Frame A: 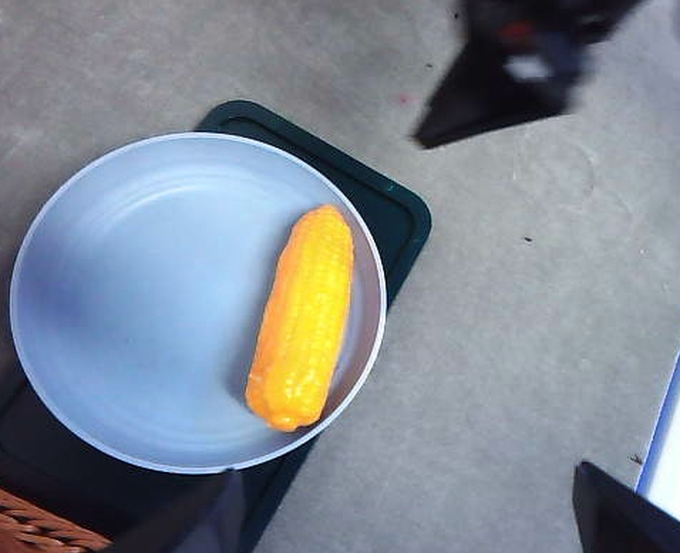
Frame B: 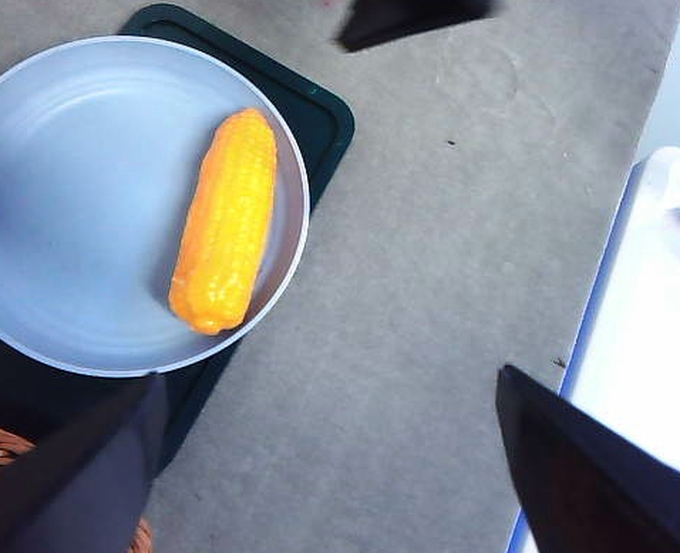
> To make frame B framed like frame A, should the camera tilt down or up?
Up
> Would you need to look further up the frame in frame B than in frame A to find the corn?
Yes
